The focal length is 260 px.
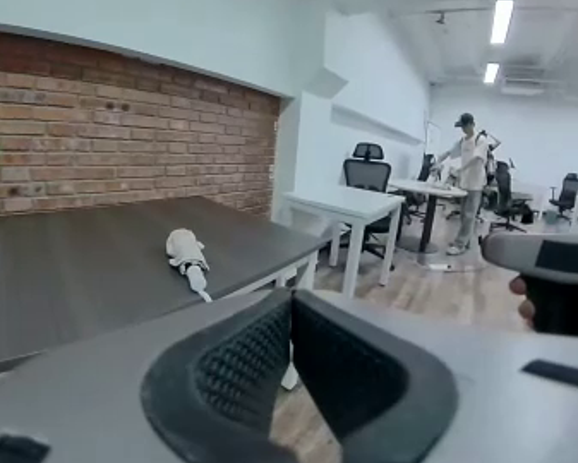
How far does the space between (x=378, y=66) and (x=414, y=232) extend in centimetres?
242.2

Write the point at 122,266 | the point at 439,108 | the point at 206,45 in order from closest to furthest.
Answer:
1. the point at 122,266
2. the point at 206,45
3. the point at 439,108

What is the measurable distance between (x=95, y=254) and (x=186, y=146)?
0.822m

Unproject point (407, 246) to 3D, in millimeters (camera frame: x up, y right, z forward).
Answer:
(-228, 1484, 3170)

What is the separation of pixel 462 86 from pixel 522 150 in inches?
81.81

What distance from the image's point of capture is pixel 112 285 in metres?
0.546

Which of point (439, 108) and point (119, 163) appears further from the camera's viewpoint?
point (439, 108)

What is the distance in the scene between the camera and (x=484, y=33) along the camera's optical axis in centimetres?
285.8

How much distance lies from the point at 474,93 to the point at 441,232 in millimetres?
3874

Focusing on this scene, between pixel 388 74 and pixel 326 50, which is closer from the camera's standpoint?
pixel 326 50

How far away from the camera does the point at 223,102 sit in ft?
4.491

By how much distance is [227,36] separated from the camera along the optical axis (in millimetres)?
1089

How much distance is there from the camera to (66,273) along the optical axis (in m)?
0.538

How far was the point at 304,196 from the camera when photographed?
1.719m

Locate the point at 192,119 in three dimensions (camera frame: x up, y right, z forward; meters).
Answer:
(0.588, -0.528, 1.252)

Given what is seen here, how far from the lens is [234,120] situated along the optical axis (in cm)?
147.4

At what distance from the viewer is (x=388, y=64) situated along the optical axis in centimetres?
299.5

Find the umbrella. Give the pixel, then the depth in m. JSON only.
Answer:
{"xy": [187, 256], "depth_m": 0.637}
